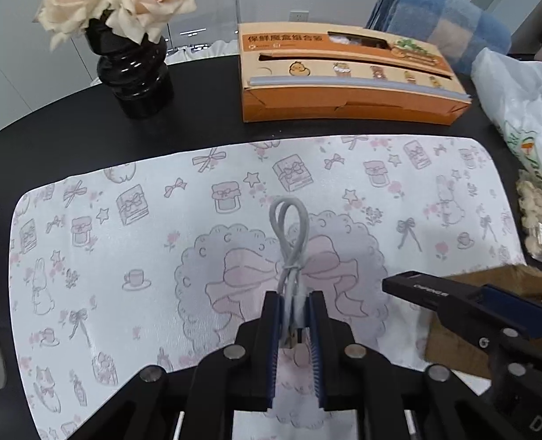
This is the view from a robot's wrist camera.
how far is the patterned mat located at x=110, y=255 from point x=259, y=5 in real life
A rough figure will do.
42 in

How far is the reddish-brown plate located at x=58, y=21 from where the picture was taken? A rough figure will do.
I can't tell, because I don't see any reddish-brown plate.

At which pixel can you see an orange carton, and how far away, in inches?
x=350, y=82, 11 in

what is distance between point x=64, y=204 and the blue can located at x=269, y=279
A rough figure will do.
I can't answer that: there isn't a blue can in the photo.

